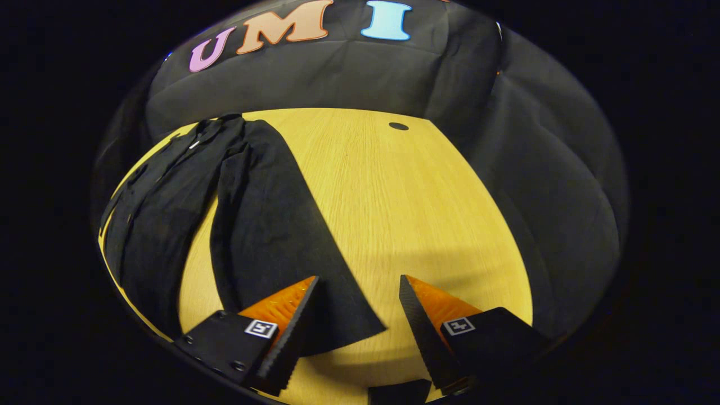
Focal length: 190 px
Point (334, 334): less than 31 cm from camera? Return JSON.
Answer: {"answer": true}
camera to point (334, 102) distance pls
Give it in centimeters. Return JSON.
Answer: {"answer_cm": 53.5}
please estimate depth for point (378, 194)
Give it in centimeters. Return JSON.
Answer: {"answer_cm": 25.3}
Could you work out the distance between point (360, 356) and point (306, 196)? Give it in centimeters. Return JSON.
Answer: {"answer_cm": 22.0}
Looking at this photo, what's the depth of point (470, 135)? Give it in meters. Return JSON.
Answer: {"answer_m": 0.607}
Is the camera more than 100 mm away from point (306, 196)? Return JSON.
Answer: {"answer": true}
